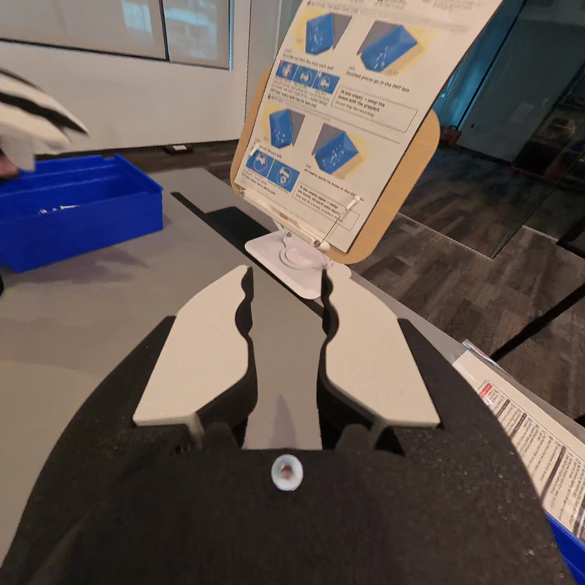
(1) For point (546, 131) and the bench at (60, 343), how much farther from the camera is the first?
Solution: 4.07 meters.
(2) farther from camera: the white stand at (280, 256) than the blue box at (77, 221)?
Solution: Yep.
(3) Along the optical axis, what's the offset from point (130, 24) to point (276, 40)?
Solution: 0.46 meters.
